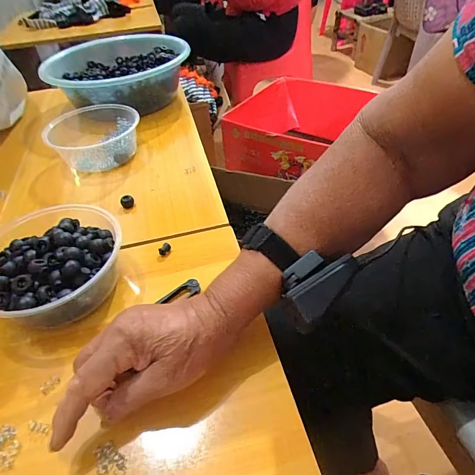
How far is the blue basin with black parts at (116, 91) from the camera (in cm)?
69.0
